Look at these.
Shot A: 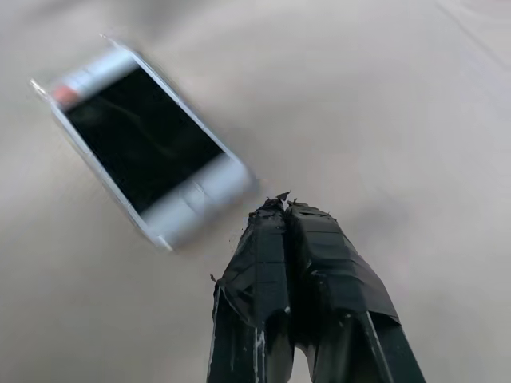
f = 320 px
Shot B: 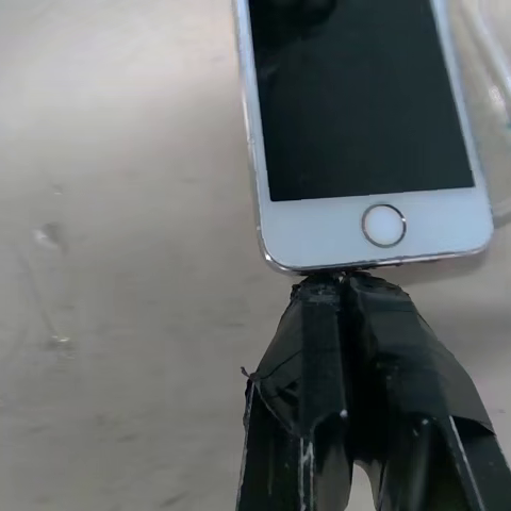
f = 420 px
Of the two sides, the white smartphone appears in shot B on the right.
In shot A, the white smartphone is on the left.
